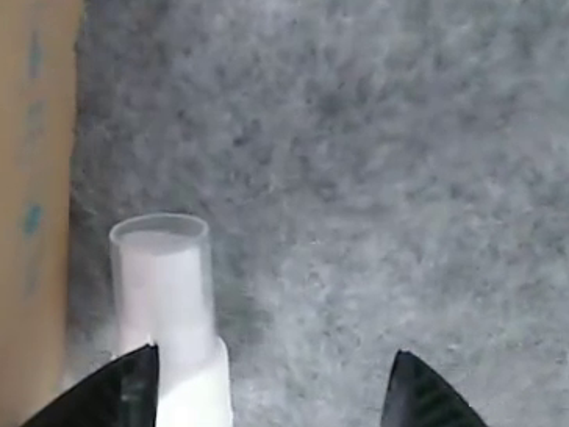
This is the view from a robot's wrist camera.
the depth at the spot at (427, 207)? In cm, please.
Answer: roughly 13 centimeters
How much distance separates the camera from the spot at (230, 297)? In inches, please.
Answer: roughly 5 inches
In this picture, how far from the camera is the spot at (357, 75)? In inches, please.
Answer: roughly 5 inches
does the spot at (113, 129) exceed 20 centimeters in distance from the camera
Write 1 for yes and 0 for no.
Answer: 0
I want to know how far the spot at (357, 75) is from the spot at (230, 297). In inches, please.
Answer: roughly 2 inches
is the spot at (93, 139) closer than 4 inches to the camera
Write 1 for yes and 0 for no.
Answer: 0
